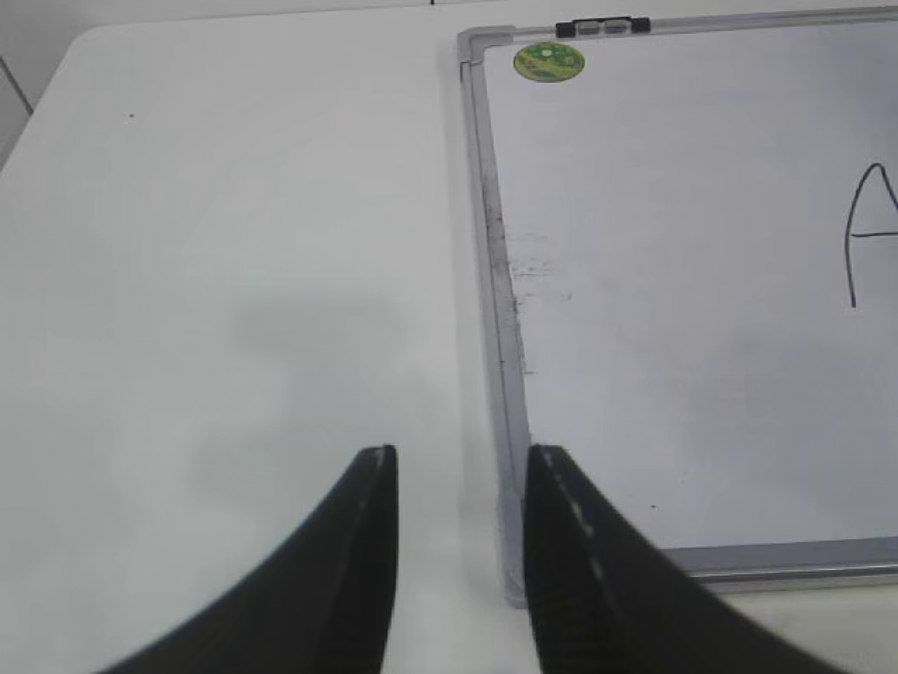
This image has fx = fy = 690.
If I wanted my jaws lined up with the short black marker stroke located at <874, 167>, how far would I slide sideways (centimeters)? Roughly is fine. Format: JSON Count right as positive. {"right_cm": 27}
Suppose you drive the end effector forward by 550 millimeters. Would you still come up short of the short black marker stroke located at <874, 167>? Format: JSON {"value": false}
